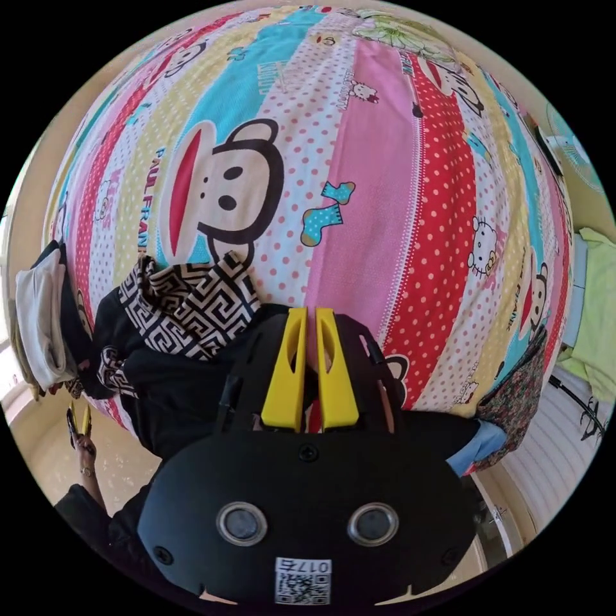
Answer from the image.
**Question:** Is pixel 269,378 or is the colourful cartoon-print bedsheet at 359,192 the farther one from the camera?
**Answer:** colourful cartoon-print bedsheet at 359,192

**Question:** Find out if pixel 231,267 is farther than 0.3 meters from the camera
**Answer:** No

